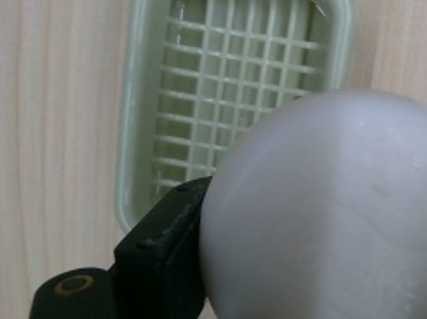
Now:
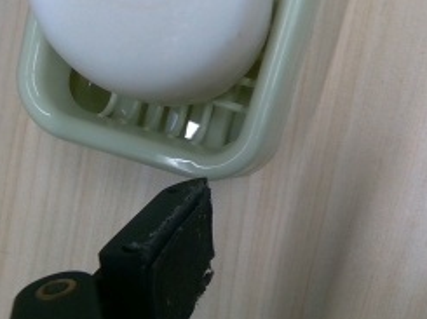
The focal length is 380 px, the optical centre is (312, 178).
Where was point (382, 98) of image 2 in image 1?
hidden
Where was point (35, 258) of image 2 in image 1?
out of view
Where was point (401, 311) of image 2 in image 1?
out of view
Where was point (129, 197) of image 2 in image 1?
hidden
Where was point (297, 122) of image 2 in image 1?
hidden
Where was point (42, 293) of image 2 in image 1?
on the gripper
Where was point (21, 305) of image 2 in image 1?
on the gripper
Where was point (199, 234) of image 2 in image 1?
on the gripper
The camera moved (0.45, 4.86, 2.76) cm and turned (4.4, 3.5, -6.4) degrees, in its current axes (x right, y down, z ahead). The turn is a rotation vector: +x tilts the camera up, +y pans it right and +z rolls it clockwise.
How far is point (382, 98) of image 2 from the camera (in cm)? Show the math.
Same point in image 1: hidden, so can't triangulate
Depth by eye ~ 15.2 cm
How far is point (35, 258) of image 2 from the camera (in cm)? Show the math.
Same point in image 1: out of view, so can't triangulate
Depth by eye ~ 16.1 cm
